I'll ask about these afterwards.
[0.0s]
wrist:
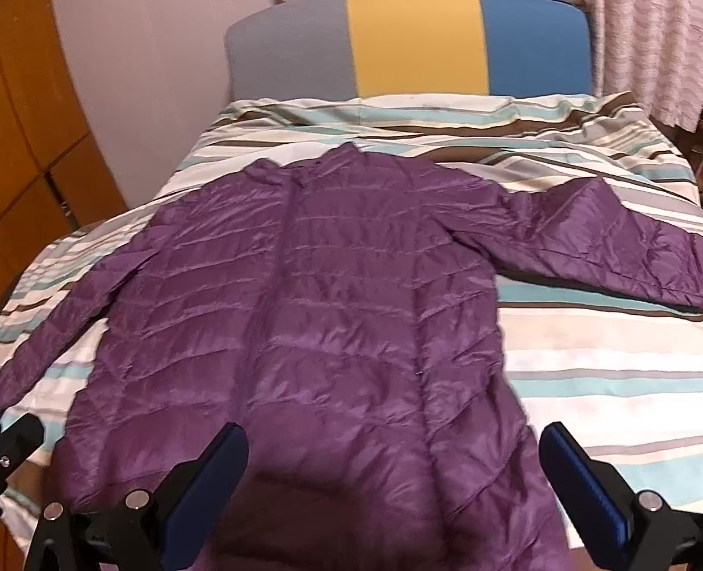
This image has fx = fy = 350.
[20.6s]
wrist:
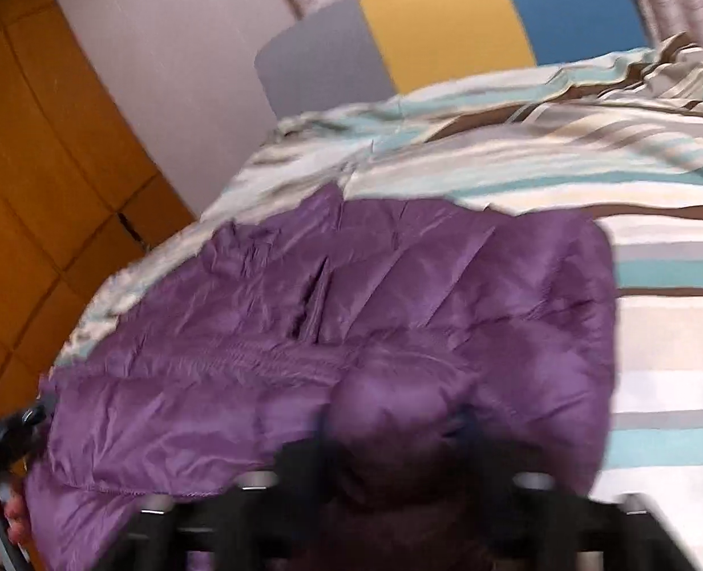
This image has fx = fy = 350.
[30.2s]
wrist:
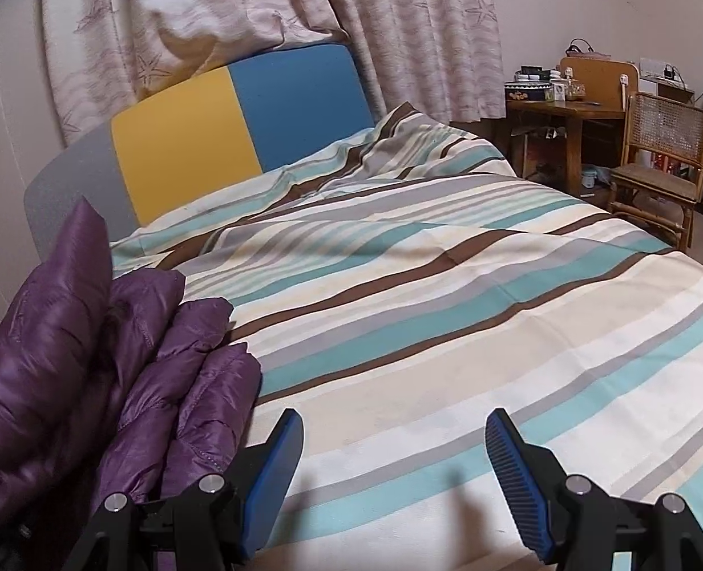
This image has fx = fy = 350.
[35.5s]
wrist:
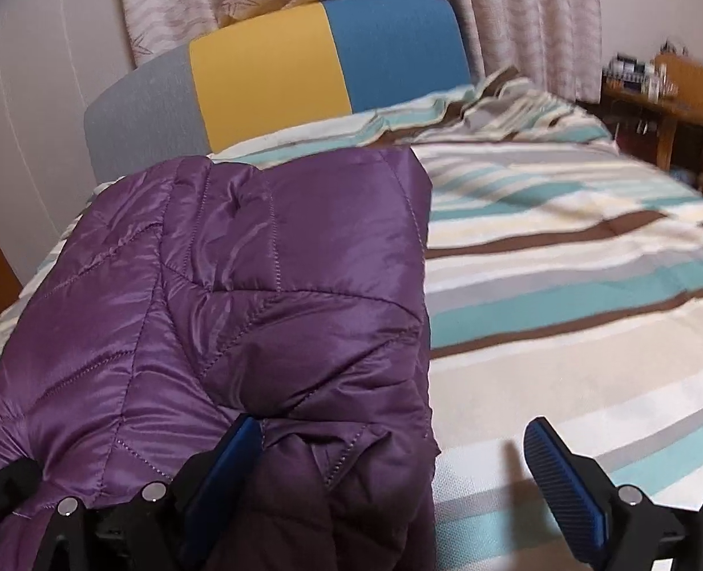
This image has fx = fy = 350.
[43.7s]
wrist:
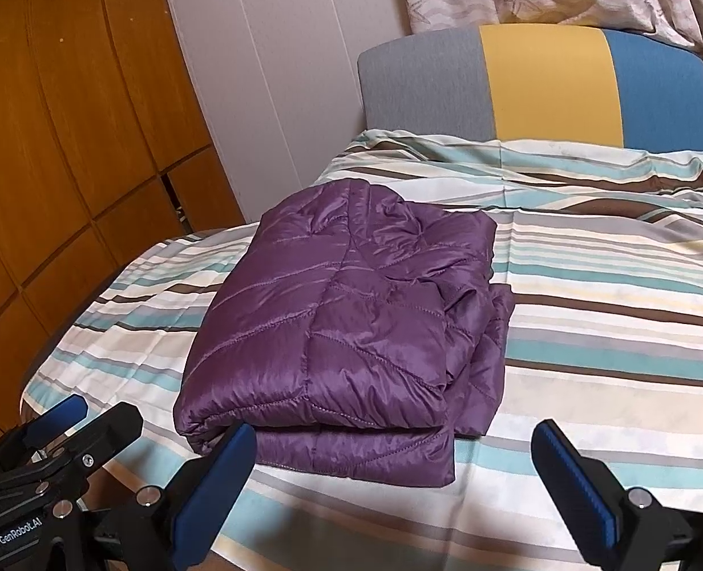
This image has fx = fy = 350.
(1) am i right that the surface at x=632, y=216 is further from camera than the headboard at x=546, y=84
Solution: no
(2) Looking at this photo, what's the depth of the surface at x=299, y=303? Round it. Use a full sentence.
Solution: The surface at x=299, y=303 has a depth from the camera of 24 centimetres.
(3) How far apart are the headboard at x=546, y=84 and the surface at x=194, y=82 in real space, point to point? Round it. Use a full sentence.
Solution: The estimated distance from the surface at x=194, y=82 to the headboard at x=546, y=84 is 157 centimetres.
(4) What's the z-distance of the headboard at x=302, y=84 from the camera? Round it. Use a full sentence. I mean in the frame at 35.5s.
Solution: From the lens, the headboard at x=302, y=84 is about 81 centimetres away.
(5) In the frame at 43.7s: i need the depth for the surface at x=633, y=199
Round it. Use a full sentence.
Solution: The surface at x=633, y=199 sits 39 centimetres from the camera.
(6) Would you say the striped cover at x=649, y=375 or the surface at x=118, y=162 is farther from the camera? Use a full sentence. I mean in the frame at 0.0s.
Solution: Between the striped cover at x=649, y=375 and the surface at x=118, y=162, the object deeper in the scene is the surface at x=118, y=162.
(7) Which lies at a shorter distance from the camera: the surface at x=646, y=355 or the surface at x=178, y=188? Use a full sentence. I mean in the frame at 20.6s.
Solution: Of the surface at x=646, y=355 and the surface at x=178, y=188, the lower depth value goes to the surface at x=646, y=355.
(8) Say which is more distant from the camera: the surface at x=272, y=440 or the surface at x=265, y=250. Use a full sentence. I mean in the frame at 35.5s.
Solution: Comparing the surface at x=272, y=440 with the surface at x=265, y=250, the object at greater depth is the surface at x=265, y=250.
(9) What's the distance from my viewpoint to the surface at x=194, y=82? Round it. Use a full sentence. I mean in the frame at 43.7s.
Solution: The range from the camera to the surface at x=194, y=82 is 144 centimetres.
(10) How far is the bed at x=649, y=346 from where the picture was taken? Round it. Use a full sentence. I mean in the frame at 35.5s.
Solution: The distance between the camera and the bed at x=649, y=346 comes out to 13 centimetres.
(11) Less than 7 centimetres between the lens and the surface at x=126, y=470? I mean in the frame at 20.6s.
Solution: no
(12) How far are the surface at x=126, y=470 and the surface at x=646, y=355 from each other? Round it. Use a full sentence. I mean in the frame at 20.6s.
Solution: As the crow flies, the surface at x=126, y=470 to the surface at x=646, y=355 is 28 centimetres.
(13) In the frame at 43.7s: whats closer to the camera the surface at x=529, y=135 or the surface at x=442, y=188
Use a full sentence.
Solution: Checking the surface at x=529, y=135 against the surface at x=442, y=188, the one with less depth is the surface at x=442, y=188.
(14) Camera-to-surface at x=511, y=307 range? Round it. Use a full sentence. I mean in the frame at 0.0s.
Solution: In camera coordinates, the surface at x=511, y=307 has a depth of 34 centimetres.
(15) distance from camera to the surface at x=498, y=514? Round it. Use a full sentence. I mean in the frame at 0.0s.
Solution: The depth at the surface at x=498, y=514 is 19 centimetres.
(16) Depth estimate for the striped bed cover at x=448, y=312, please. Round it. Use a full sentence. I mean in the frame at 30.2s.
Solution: Judging by eye, the striped bed cover at x=448, y=312 is 24 centimetres from the camera.
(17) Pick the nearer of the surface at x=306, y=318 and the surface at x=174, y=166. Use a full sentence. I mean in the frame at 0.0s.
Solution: Between the surface at x=306, y=318 and the surface at x=174, y=166, the one closer to the camera is the surface at x=306, y=318.
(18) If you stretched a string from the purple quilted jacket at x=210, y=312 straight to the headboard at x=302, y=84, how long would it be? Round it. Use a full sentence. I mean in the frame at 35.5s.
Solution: The 3D distance between the purple quilted jacket at x=210, y=312 and the headboard at x=302, y=84 comes to 87 centimetres.
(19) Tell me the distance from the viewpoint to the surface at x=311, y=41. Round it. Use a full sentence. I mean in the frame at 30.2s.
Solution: The distance from the camera to the surface at x=311, y=41 is 92 centimetres.
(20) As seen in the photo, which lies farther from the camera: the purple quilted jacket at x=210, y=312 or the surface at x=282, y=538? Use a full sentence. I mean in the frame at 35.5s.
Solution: For the purple quilted jacket at x=210, y=312 versus the surface at x=282, y=538, the deeper object is the purple quilted jacket at x=210, y=312.
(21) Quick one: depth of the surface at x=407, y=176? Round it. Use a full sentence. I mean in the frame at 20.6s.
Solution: In camera coordinates, the surface at x=407, y=176 has a depth of 37 centimetres.
